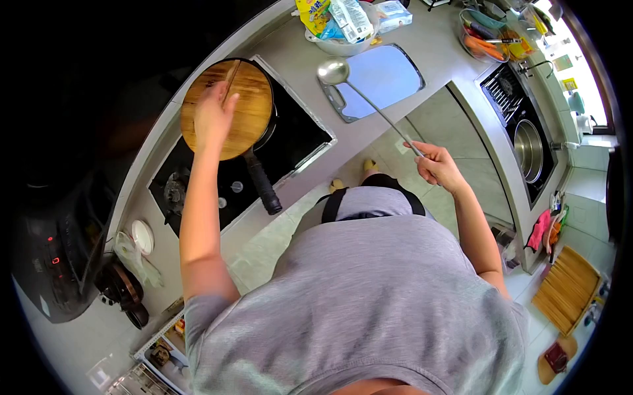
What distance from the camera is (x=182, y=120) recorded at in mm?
502

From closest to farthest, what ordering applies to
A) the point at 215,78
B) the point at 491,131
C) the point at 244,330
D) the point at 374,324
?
the point at 374,324
the point at 244,330
the point at 215,78
the point at 491,131

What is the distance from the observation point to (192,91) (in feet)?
1.61

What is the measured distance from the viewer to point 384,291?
18.0cm

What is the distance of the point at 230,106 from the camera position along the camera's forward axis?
343 millimetres

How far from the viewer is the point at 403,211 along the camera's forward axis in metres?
0.34

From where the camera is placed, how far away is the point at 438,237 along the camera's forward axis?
0.21 meters

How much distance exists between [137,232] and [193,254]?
2.896 ft

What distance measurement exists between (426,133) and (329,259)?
1178mm

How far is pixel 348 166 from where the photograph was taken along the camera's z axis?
1419mm

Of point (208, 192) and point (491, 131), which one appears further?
point (491, 131)

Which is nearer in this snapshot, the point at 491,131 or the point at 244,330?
the point at 244,330

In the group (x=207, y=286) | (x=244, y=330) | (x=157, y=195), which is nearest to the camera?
(x=244, y=330)

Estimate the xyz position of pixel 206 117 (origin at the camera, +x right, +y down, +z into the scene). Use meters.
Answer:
(-0.194, -0.143, 0.312)

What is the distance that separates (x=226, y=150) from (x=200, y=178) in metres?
0.23

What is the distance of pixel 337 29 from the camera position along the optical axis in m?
0.48

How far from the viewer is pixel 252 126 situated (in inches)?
20.19

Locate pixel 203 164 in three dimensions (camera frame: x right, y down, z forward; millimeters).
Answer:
(-197, -56, 323)

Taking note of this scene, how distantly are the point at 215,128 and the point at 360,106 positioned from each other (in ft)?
1.52

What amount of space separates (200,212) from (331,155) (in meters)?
0.43

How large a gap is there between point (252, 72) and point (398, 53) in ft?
1.65

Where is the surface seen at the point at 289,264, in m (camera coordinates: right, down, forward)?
(-0.028, 0.085, 0.238)

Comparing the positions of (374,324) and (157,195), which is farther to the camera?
(157,195)
